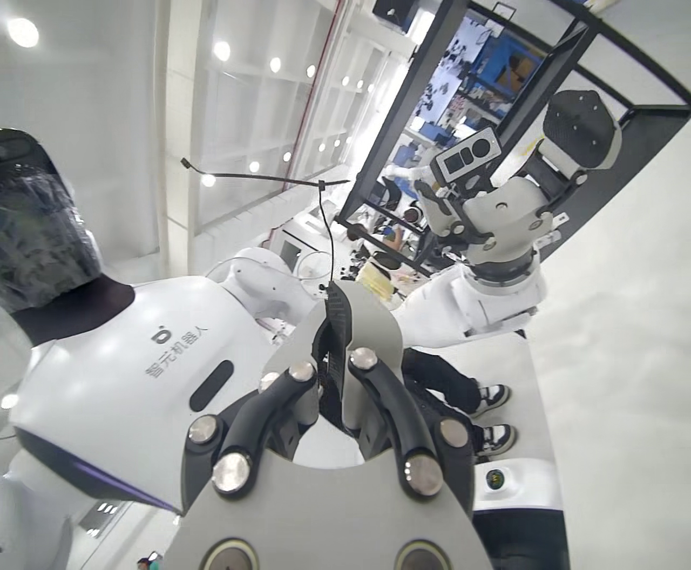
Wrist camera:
farther one between the surface at (137,296) and the surface at (237,279) ... The surface at (237,279).
the surface at (137,296) to the surface at (537,429) dist ... 1.238 meters.
deeper object, the surface at (547,190) vs the surface at (537,429) ... The surface at (537,429).
depth reading for the surface at (595,212) ... 0.423 meters.
estimated 3D distance, the surface at (237,279) to the surface at (303,348) ... 0.390 meters.
